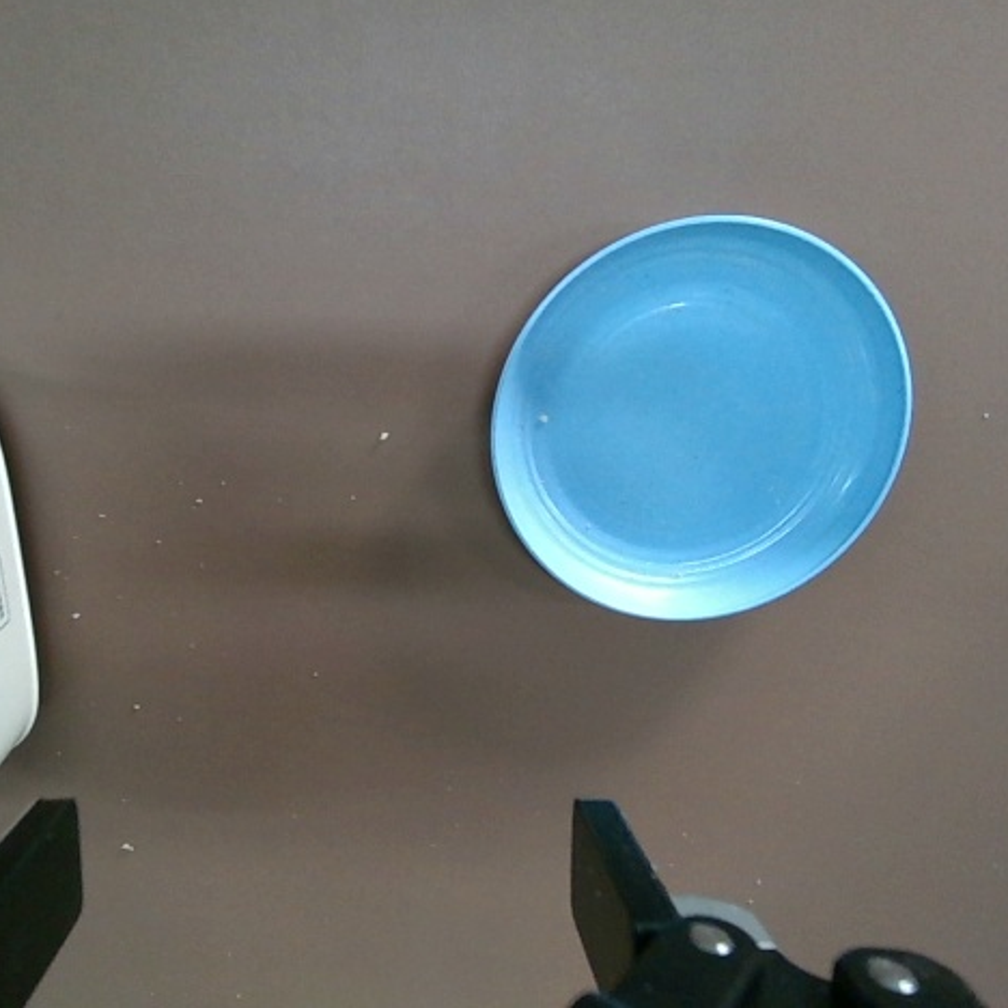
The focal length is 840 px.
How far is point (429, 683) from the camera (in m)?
0.47
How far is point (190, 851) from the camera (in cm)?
51.4
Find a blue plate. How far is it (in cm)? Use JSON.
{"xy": [703, 421], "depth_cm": 41.5}
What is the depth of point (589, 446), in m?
0.42
